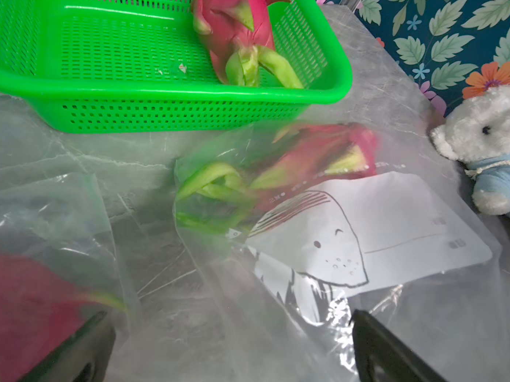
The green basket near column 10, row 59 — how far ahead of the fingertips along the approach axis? Roughly 18.7 cm.
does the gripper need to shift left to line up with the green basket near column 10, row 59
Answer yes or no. Yes.
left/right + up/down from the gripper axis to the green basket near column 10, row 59 Left: 20.7 cm; up: 8.3 cm.
